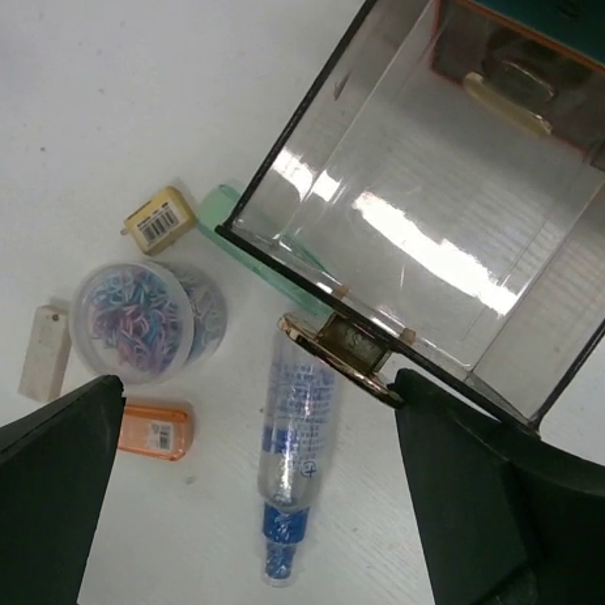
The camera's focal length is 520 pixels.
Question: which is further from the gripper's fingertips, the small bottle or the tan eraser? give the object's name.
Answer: tan eraser

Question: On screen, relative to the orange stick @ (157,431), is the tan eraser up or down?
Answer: up

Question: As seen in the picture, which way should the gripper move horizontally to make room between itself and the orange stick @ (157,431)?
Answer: right

